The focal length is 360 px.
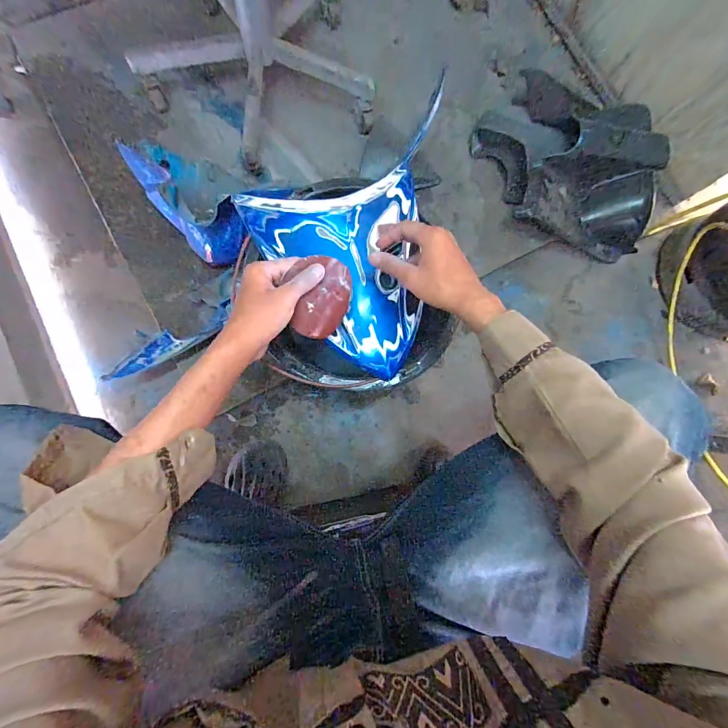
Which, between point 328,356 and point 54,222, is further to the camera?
point 54,222

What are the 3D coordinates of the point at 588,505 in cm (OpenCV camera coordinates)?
(19.5, 12.3, 31.0)

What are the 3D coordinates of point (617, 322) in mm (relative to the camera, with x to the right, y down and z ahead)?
(576, -94, 813)

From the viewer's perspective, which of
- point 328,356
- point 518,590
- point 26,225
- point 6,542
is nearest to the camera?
point 6,542

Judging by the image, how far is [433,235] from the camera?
1.307 ft

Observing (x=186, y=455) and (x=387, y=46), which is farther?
(x=387, y=46)

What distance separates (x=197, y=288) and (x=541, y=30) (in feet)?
3.718

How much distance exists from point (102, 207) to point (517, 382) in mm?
929

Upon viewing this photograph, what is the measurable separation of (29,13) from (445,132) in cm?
105.8

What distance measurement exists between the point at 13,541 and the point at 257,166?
2.537 ft

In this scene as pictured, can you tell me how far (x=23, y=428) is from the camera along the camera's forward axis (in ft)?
1.034

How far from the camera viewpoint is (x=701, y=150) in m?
0.814

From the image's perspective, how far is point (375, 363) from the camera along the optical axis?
49.7cm

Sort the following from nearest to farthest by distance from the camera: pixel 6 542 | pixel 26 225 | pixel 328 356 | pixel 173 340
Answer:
pixel 6 542, pixel 328 356, pixel 173 340, pixel 26 225

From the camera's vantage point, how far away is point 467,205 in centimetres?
85.2

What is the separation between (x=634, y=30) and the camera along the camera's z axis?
2.711 ft

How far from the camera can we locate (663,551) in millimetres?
259

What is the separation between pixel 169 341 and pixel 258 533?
0.405 metres

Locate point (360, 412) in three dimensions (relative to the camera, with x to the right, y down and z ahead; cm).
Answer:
(-0.9, 10.5, 78.1)

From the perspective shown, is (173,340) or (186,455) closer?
(186,455)

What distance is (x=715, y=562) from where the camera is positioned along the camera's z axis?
0.816 feet

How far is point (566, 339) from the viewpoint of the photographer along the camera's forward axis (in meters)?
0.828
